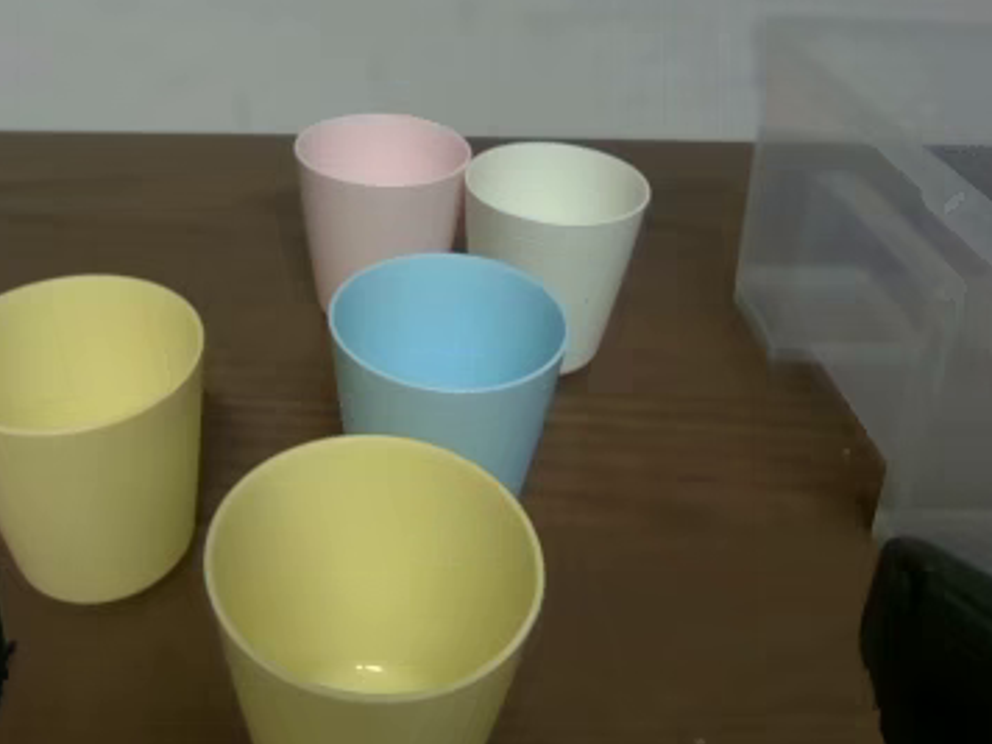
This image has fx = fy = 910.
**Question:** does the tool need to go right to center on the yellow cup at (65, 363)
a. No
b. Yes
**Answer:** a. No

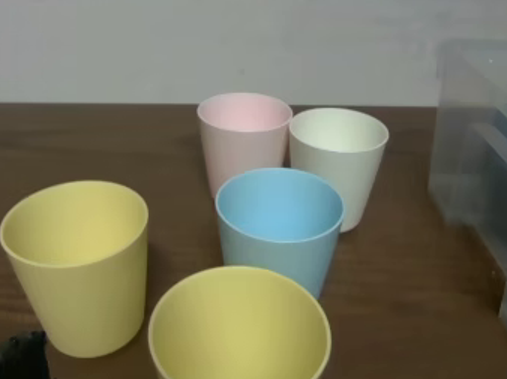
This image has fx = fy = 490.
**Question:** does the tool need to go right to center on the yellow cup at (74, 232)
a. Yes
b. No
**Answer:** b. No

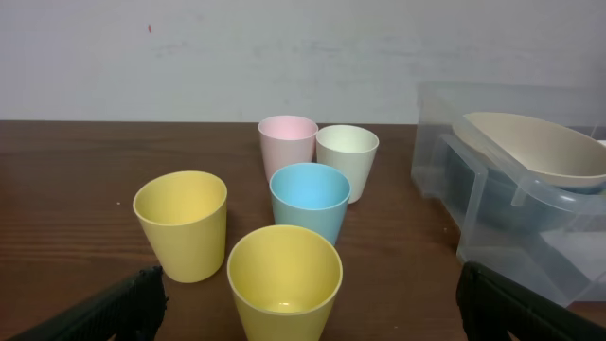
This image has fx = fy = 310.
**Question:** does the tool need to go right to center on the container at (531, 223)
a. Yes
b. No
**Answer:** a. Yes

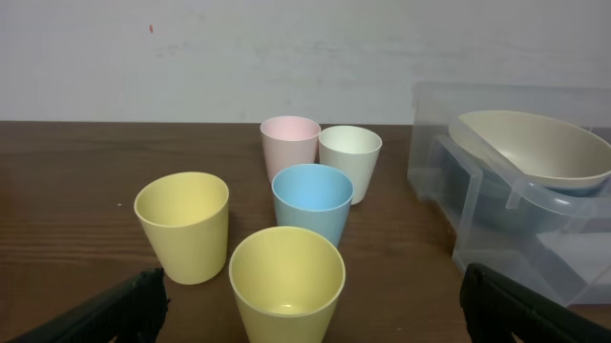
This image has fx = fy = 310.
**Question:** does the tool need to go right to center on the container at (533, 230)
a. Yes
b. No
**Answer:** a. Yes

